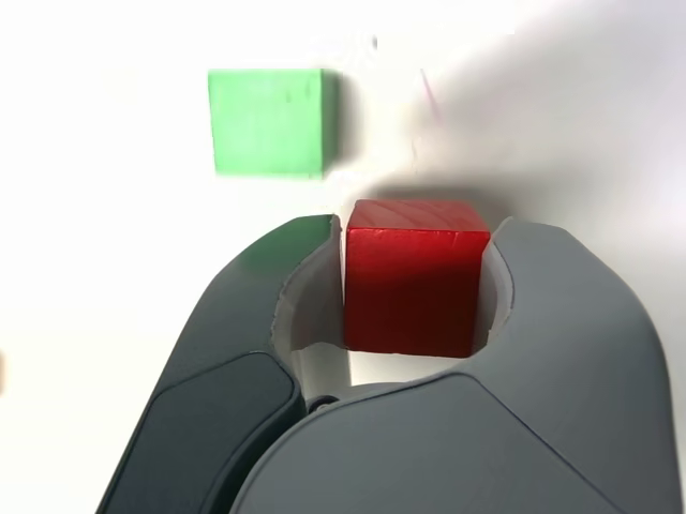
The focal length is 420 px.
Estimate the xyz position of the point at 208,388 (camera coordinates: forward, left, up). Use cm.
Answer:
(7.0, 2.2, -2.2)

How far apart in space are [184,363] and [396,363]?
0.508 ft

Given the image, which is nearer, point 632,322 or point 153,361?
point 632,322

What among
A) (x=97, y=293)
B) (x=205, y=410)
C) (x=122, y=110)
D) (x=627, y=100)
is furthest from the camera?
(x=97, y=293)

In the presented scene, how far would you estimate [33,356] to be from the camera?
9.76 inches

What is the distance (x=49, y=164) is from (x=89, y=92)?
0.142 ft

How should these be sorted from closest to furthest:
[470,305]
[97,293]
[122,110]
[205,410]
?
[205,410] < [470,305] < [122,110] < [97,293]

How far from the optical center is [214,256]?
209mm

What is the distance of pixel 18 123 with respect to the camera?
19.6 centimetres

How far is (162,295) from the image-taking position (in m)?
0.221

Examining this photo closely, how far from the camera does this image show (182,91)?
181mm

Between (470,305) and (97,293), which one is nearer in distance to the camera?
(470,305)

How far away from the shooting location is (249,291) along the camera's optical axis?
0.090 metres

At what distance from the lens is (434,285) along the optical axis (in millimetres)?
115

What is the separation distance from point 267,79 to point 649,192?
0.161m

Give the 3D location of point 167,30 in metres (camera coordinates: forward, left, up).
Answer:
(0.173, 0.072, 0.095)

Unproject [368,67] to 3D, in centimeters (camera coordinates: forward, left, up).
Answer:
(16.9, -1.2, 7.7)

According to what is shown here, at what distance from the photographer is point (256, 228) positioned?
0.658ft

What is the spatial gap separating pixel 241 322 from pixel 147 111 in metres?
0.147

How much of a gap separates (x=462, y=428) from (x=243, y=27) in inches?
6.77

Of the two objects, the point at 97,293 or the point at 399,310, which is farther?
the point at 97,293

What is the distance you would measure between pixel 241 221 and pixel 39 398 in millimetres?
188

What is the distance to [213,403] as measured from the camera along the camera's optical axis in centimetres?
6.7
